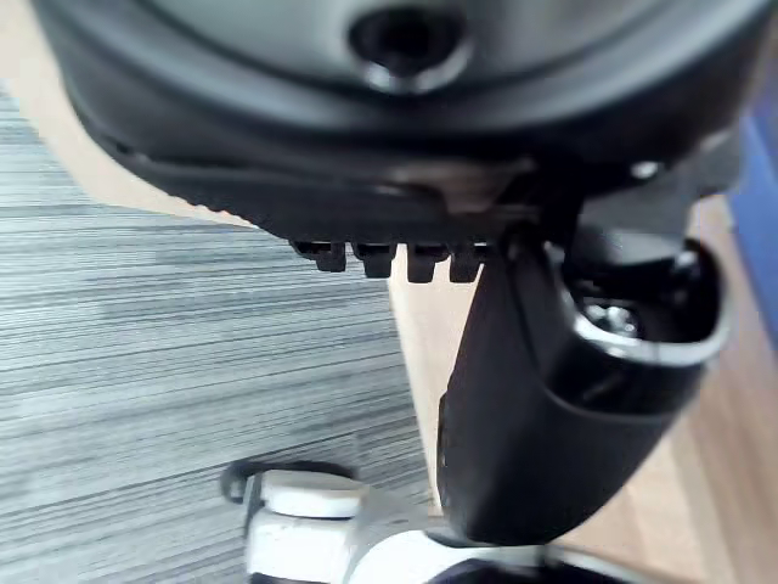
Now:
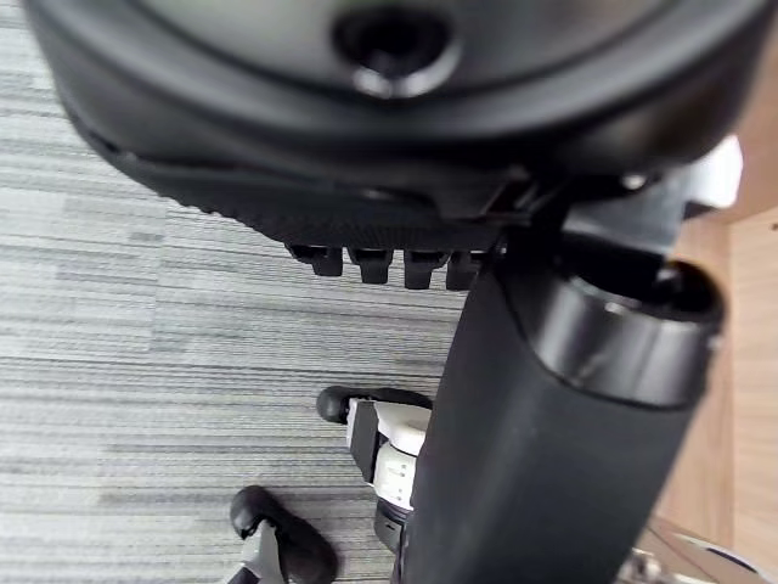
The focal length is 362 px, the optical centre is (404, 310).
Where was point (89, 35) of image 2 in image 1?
moved
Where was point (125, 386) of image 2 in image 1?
out of view
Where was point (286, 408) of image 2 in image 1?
[170, 523]
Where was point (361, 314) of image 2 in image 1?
[240, 394]
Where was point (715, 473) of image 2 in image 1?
hidden
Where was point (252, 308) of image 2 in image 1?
[103, 422]
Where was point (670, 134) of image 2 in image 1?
on the gripper
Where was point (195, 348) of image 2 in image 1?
[39, 487]
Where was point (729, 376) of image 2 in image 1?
hidden
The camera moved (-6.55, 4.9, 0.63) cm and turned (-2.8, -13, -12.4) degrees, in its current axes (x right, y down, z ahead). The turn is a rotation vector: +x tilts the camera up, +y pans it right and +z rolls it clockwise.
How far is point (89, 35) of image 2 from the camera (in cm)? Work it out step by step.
In image 1: it moved, so can't triangulate
Depth by eye ~ 3.8 cm
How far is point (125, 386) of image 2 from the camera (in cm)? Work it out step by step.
In image 1: out of view, so can't triangulate
Depth by eye ~ 52.5 cm
